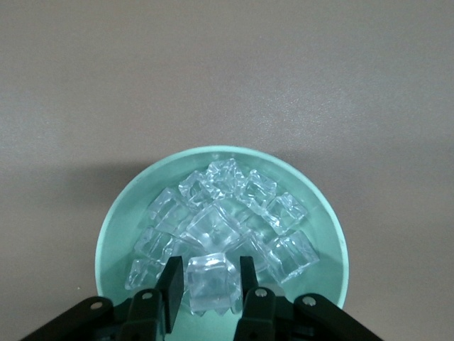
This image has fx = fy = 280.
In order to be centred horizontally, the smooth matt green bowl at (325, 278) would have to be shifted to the left.
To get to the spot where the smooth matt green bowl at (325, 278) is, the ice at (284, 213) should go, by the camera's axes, 2.0 cm right, 3.5 cm down and 1.1 cm back.
